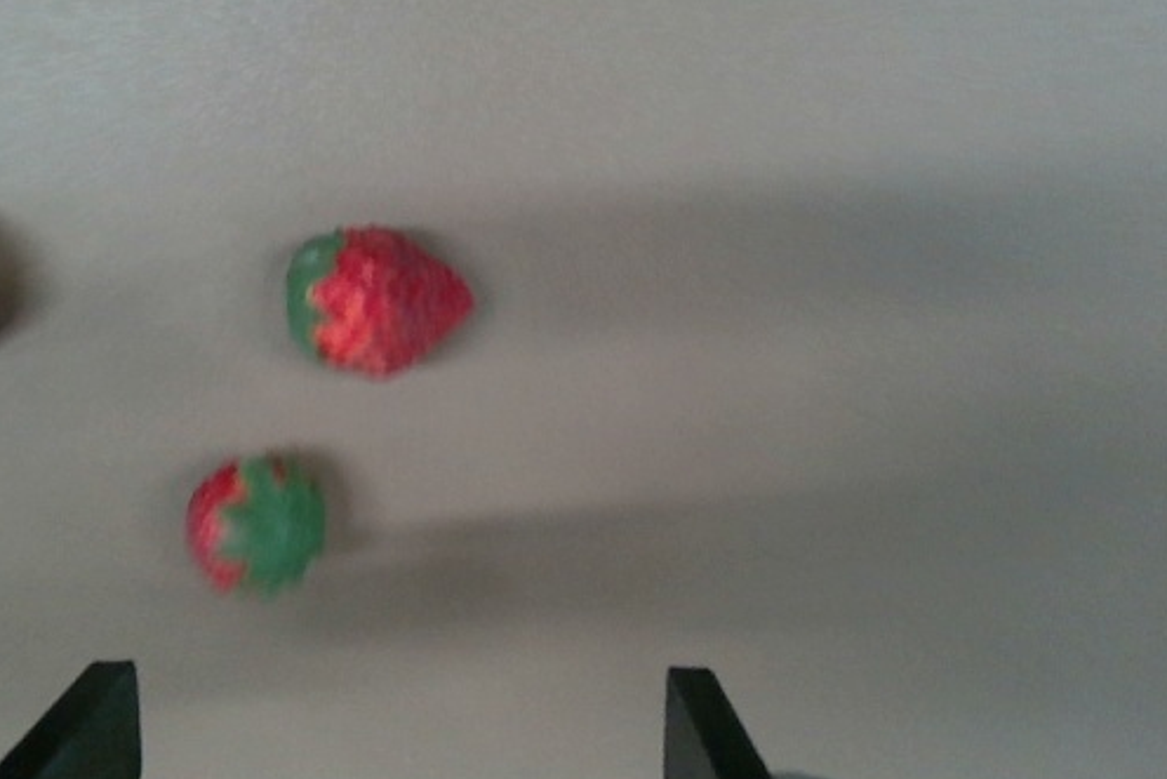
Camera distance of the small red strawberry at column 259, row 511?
About 8.0 inches.

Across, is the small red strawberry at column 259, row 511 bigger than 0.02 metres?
Yep.

